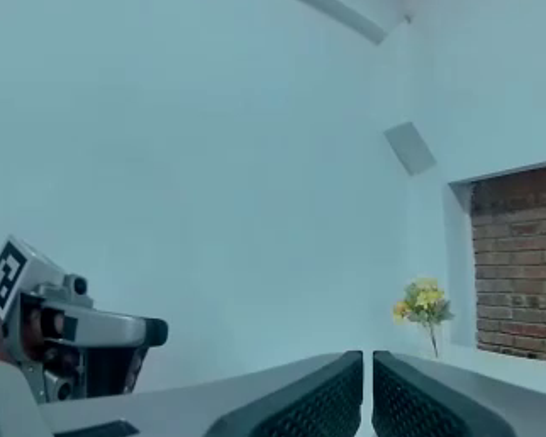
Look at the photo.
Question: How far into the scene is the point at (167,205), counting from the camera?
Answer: 61.8cm

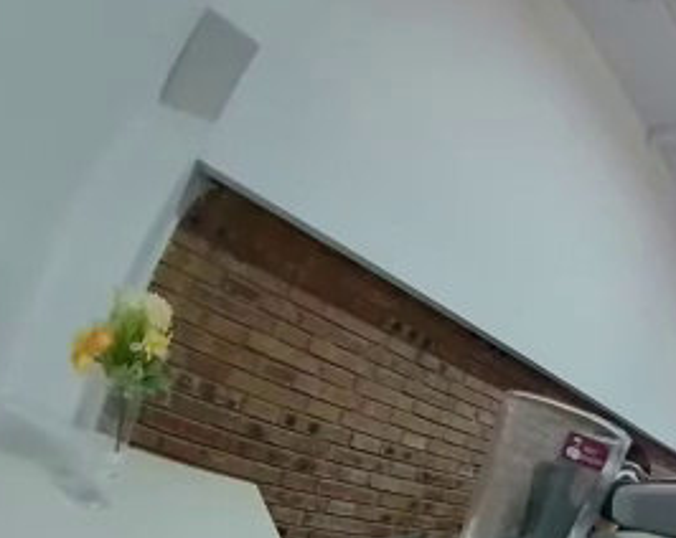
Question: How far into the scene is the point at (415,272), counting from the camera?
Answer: 116.0cm

